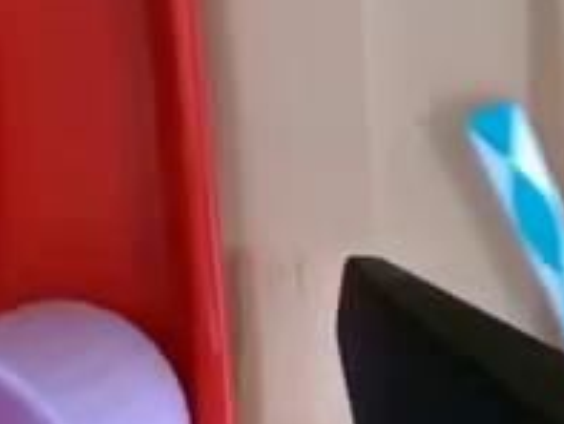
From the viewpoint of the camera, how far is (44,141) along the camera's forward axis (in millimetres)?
311

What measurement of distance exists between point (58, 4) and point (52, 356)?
125 millimetres

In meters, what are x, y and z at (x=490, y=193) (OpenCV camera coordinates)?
(0.057, -0.006, 0.289)

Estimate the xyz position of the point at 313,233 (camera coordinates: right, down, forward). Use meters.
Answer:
(0.008, 0.006, 0.300)

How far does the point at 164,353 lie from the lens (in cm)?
30.7

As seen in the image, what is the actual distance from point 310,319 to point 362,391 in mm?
201

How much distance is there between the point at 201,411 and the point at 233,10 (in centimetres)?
12.5

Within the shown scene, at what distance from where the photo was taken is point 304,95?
0.969 ft

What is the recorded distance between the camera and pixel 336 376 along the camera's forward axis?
0.995 feet

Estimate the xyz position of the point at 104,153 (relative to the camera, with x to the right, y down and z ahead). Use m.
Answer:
(-0.059, -0.019, 0.307)

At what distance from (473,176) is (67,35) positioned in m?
0.135

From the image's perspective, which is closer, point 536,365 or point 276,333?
point 536,365

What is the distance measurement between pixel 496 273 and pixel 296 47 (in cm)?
8.8

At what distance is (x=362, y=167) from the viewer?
11.61 inches

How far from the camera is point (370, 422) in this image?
10.1 cm

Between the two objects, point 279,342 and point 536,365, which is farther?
point 279,342

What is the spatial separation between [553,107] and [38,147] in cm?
15.9

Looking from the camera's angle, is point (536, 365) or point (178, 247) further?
point (178, 247)

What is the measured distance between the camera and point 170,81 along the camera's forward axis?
0.285m

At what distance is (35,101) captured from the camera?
1.018 feet

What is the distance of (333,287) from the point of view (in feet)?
0.986
